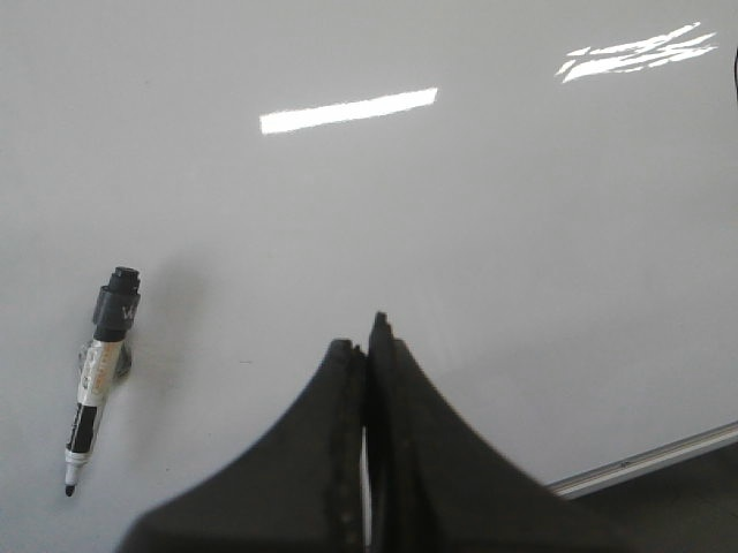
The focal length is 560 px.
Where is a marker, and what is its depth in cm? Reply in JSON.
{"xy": [119, 298], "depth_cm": 32.3}
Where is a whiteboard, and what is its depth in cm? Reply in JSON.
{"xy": [536, 224], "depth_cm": 40.8}
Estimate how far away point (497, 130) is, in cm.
39.3
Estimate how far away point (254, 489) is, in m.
0.07
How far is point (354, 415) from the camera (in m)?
0.10
